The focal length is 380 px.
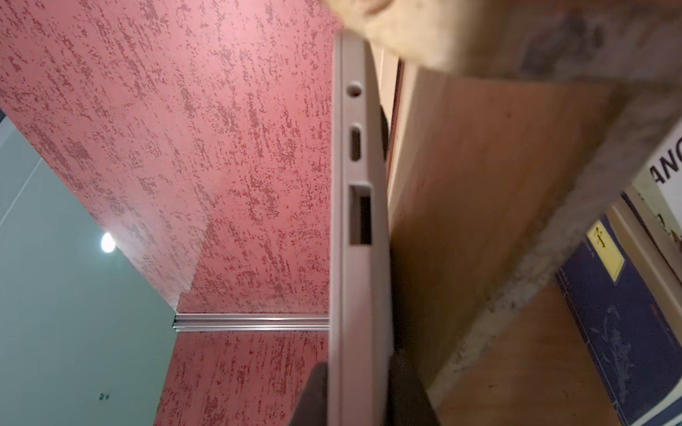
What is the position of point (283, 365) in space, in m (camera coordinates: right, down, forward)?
(-0.151, 0.373, 1.079)

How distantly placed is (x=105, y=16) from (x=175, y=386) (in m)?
0.91

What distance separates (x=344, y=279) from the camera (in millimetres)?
82

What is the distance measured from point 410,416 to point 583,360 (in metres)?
0.39

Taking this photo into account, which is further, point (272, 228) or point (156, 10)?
point (272, 228)

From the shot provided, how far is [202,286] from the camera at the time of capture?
0.97 metres

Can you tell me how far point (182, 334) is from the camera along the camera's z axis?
1127mm

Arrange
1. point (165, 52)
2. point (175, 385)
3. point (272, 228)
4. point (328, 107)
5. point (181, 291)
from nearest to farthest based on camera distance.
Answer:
point (165, 52) → point (328, 107) → point (272, 228) → point (181, 291) → point (175, 385)

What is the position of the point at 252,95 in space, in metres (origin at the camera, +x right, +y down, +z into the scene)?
(-0.114, -0.144, 0.483)

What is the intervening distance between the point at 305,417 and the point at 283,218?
2.116 feet

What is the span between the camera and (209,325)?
1120 mm

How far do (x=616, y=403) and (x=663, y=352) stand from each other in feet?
0.30

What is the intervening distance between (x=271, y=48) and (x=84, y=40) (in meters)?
0.21

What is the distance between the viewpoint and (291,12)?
394mm

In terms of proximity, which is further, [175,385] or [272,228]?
[175,385]

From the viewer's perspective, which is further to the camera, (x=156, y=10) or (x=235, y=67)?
(x=235, y=67)

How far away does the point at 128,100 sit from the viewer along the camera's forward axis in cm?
49.5

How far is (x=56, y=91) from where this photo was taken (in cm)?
48.7

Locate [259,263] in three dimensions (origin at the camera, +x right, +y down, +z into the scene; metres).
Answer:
(-0.176, 0.097, 0.859)

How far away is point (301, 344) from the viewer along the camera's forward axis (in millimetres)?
1107

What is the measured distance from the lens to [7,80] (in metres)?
0.48

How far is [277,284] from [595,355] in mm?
711

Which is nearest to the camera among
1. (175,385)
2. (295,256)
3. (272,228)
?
(272,228)
